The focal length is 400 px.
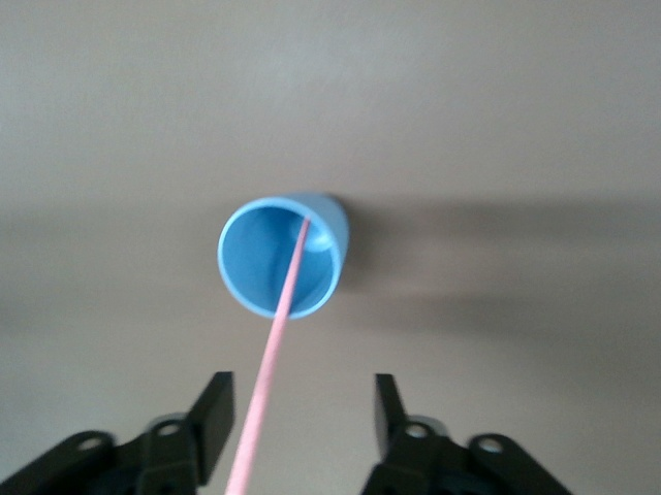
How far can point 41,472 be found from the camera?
0.096 m

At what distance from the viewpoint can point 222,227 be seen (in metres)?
0.365

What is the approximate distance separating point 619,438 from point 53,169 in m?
0.577

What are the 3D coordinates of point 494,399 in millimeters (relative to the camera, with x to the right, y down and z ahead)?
(146, 137, 360)

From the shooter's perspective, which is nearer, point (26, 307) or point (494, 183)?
point (494, 183)

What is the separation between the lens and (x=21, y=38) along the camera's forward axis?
1.154ft

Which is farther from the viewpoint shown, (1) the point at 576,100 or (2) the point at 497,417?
(2) the point at 497,417

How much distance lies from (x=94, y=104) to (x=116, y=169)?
0.059 metres

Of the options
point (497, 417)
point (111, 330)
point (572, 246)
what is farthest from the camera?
point (111, 330)

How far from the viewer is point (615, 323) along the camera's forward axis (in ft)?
1.049

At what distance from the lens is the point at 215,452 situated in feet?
0.450

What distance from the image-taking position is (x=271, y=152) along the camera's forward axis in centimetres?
33.6

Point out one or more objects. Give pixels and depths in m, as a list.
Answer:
- cup (249,259): 0.287 m
- chopstick (274,352): 0.221 m

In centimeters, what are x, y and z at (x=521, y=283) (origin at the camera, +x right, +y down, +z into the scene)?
(15.4, 2.8, 32.5)

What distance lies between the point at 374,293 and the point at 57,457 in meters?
0.274

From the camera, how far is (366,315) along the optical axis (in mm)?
361

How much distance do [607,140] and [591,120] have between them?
19mm

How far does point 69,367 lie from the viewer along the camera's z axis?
453mm
